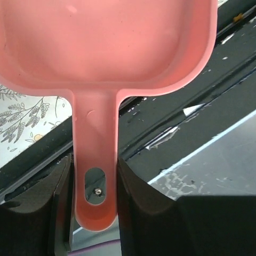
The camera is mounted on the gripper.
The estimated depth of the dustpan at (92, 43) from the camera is 0.15 m.
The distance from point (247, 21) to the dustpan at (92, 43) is 0.20 m.
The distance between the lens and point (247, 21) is 0.27 m.
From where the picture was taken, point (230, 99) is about 0.32 m away.
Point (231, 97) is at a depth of 0.31 m.
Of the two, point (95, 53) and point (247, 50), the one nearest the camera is point (95, 53).
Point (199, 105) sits 0.31 m from the camera.
